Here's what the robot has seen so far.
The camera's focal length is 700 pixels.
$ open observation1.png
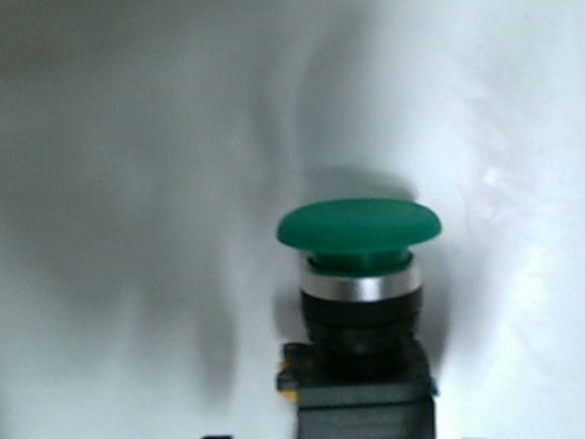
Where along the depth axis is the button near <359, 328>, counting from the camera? About 16.1 cm.
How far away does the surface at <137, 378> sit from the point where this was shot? About 19.1 cm.
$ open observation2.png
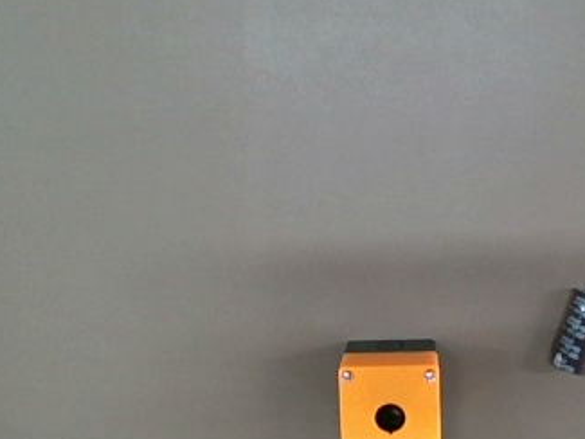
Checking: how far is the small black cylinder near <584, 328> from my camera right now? About 50.2 cm.
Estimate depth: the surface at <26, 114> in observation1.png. About 18.6 cm.
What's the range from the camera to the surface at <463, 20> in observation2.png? About 50.5 cm.
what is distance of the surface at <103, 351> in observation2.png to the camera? About 59.2 cm.
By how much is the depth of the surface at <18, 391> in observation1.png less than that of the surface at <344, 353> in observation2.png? 36.0 cm.
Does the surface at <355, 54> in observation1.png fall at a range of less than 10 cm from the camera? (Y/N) N.
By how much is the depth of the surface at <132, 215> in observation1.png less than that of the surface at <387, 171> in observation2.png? 34.3 cm.
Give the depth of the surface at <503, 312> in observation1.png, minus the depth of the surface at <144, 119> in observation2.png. -37.1 cm.
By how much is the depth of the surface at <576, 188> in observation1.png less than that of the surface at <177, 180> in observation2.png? 38.0 cm.
